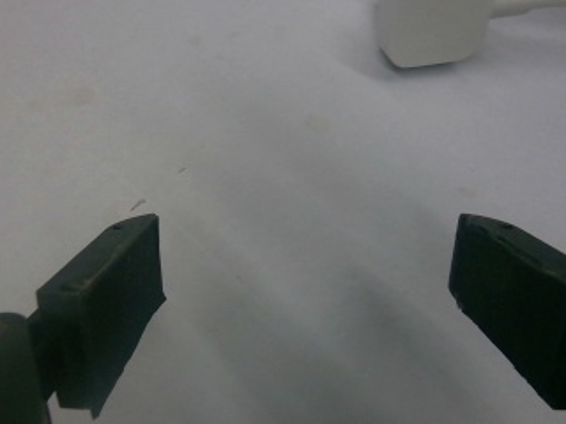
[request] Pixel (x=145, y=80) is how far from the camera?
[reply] About 146 millimeters from the camera.
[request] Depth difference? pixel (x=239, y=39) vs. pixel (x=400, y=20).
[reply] 21 millimeters behind.
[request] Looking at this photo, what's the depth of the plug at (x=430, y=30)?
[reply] Somewhere near 138 millimeters.
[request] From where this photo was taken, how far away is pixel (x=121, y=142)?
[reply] Its depth is about 137 millimeters.
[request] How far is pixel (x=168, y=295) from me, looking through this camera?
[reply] Pixel (x=168, y=295) sits about 121 millimeters away.
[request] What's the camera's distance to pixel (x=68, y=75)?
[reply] It's roughly 145 millimeters from the lens.
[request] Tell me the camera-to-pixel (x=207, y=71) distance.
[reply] Roughly 149 millimeters from the viewpoint.
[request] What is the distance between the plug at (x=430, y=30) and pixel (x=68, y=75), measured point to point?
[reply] ~136 millimeters
